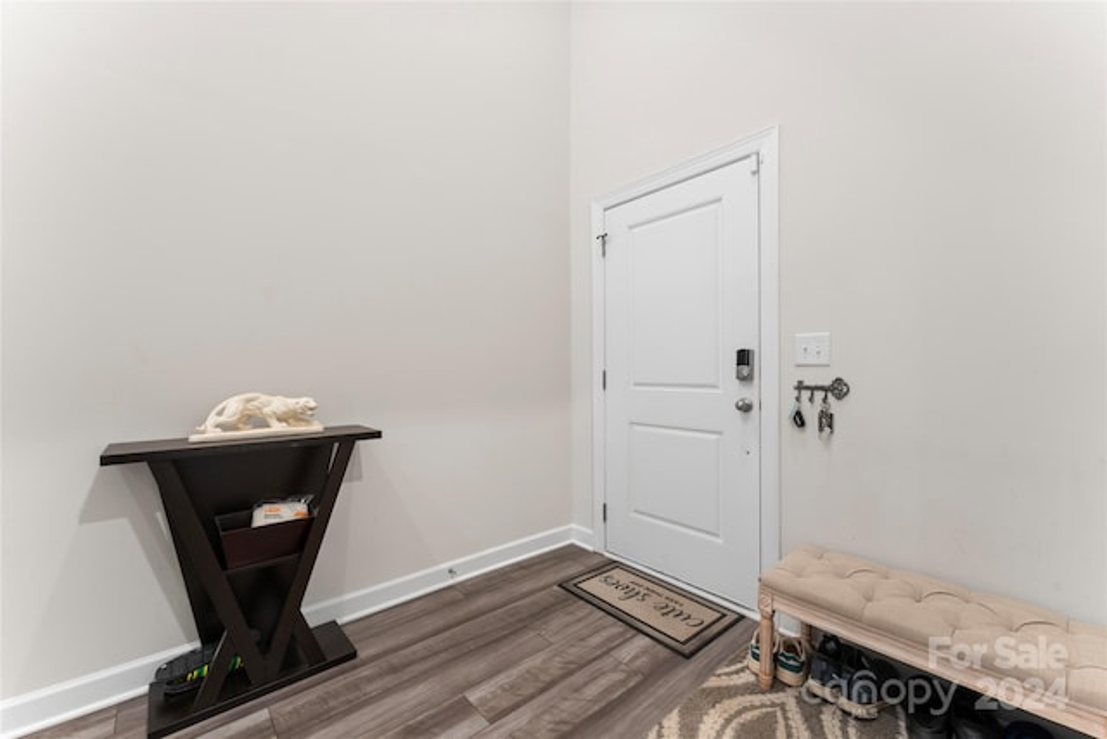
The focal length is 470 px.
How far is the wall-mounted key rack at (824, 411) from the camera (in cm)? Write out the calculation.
Opposite edges: (793, 389), (850, 389)
Real size ≈ 22.6 cm
Size in the image = 850 − 793 = 57 px
Distance from the camera = focal length × real size / size in the image = 470 × 22.6 / 57 = 186.4 cm
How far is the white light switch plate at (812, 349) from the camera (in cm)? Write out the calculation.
Opposite edges: (794, 349), (830, 349)
Real size ≈ 14.3 cm
Size in the image = 830 − 794 = 36 px
Distance from the camera = focal length × real size / size in the image = 470 × 14.3 / 36 = 186.7 cm
